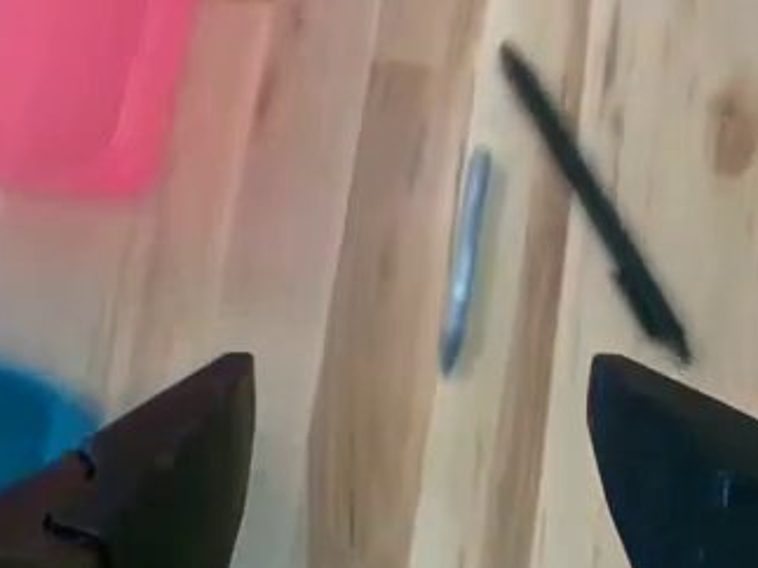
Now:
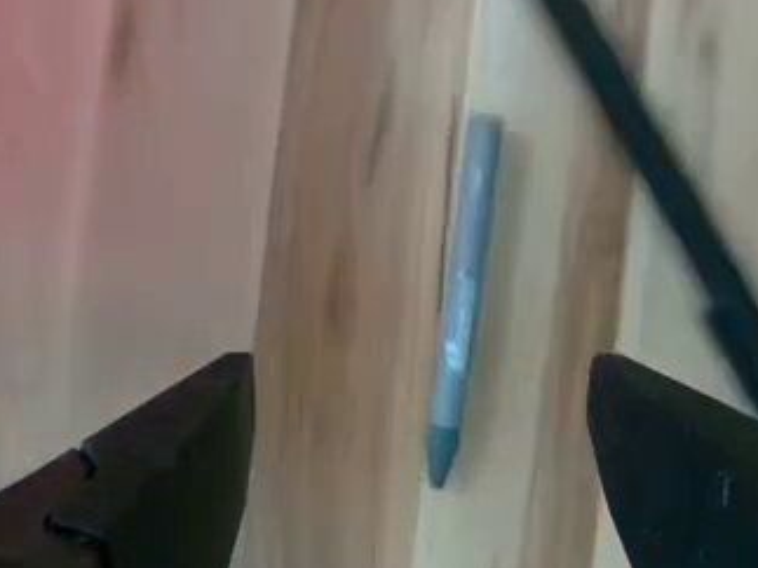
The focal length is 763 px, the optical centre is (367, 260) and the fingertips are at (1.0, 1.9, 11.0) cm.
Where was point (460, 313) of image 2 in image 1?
[463, 265]
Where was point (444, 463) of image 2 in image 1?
[451, 359]
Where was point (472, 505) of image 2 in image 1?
[469, 391]
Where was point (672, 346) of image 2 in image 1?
[596, 293]
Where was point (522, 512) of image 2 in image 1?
[501, 394]
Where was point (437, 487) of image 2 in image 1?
[446, 376]
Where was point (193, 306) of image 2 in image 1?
[297, 263]
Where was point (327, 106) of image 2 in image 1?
[384, 143]
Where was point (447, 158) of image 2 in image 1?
[456, 177]
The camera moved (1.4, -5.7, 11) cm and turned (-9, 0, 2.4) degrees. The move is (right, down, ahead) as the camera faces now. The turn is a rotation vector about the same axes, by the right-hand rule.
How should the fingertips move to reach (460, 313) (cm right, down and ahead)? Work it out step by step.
Same point in image 1: (463, 265)
Lens distortion: small
Corrected for the turn = (463, 265) rotated by (9, 0, -2.4) degrees = (462, 140)
Shift in y = 140 - 313 = -173 px
Pixels from centre = 140 - 260 = -120 px
Depth = (focal length * move down - pixels from centre * move ahead) / shift = (763 * (-5.7) - (-120) * 11) / (-173) = (-4349.1 - (-1320)) / (-173) = -3029.1 / (-173) = 17.5 cm
Right of the camera = (x - centre x) * depth / focal length = (460 - 367) * 17.5 / 763 = 2.1 cm
Down from the camera = (y - centre y) * depth / focal length = (313 - 260) * 17.5 / 763 = 1.2 cm
From the fingertips = (right, down, depth) - fingertips = (2.1, 1.2, 17.5) - (1.0, 1.9, 11.0) = (1.1, -0.7, 6.5) cm
Between the fingers? no
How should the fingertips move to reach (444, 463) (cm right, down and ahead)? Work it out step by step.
Same point in image 1: (451, 359)
Lens distortion: small
Corrected for the turn = (451, 359) rotated by (9, 0, -2.4) degrees = (452, 235)
Shift in y = 235 - 463 = -228 px
Pixels from centre = 235 - 260 = -25 px
Depth = (focal length * move down - pixels from centre * move ahead) / shift = (763 * (-5.7) - (-25) * 11) / (-228) = (-4349.1 - (-275)) / (-228) = -4074.1 / (-228) = 17.9 cm
Right of the camera = (x - centre x) * depth / focal length = (444 - 367) * 17.9 / 763 = 1.8 cm
Down from the camera = (y - centre y) * depth / focal length = (463 - 260) * 17.9 / 763 = 4.8 cm
From the fingertips = (right, down, depth) - fingertips = (1.8, 4.8, 17.9) - (1.0, 1.9, 11.0) = (0.8, 2.9, 6.9) cm
Between the fingers? no
